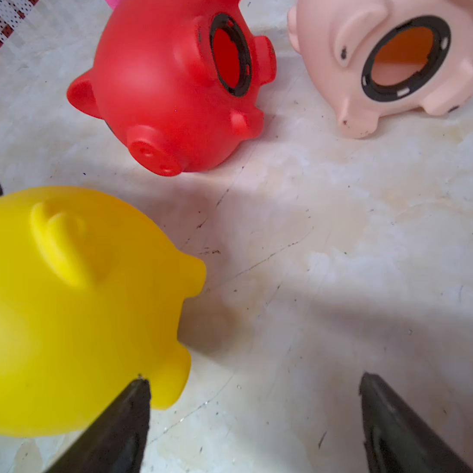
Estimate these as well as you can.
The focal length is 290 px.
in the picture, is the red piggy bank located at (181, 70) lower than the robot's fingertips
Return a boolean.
False
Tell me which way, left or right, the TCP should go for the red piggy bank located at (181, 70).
left
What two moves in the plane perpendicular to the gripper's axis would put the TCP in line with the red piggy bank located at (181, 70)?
4.0 cm left / 9.3 cm up
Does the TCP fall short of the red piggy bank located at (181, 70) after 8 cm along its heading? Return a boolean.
True
